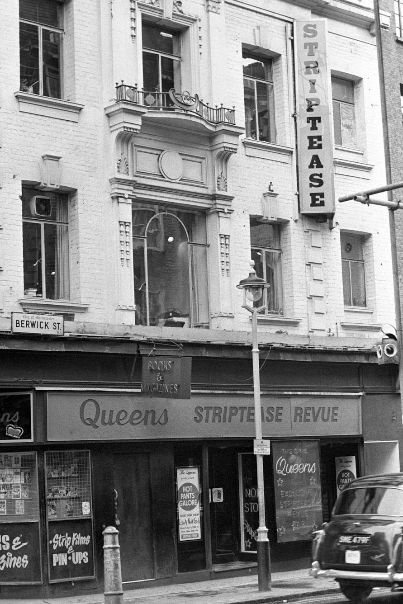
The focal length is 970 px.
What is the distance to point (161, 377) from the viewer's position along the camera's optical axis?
1788 centimetres

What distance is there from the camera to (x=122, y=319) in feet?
58.7

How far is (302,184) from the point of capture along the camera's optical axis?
21703 mm

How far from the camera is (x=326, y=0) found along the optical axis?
75.4ft

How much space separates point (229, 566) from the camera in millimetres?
19441

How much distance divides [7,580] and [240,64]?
1162cm

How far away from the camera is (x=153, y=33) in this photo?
64.7ft

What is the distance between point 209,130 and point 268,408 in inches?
229

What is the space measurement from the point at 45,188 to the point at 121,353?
3263 millimetres

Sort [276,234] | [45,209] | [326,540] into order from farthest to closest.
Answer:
[276,234] > [45,209] > [326,540]

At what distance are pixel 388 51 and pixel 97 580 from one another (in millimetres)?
15092

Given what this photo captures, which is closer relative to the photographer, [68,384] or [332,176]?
[68,384]

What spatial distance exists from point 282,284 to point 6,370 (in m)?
7.27

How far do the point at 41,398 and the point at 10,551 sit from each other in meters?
2.65

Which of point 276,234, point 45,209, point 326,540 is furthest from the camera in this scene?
point 276,234

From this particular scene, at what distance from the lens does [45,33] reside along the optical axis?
1818 cm

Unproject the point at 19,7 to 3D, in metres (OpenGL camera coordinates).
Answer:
(-3.31, 5.35, -17.75)

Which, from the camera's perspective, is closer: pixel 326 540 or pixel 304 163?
pixel 326 540

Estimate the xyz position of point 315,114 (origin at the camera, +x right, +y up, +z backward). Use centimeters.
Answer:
(255, 418, -2172)

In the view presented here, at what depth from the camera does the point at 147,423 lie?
18.0 m

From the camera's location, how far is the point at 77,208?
58.5 ft

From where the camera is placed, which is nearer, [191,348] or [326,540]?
[326,540]

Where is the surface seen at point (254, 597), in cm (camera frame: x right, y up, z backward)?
(87, -480, -1577)
